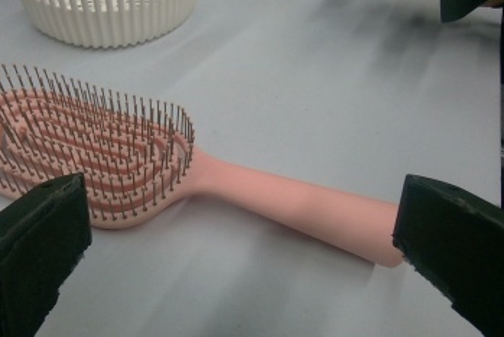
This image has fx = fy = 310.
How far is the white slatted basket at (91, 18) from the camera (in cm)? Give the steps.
True size: about 11.8 cm
Edges: (31, 18), (185, 18)
Size in pixels = 185 - 31 = 154 px
Depth = focal length * true size / size in pixels = 310 * 11.8 / 154 = 23.8 cm
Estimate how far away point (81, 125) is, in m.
0.181
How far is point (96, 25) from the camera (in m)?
0.221
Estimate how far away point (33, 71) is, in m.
0.219
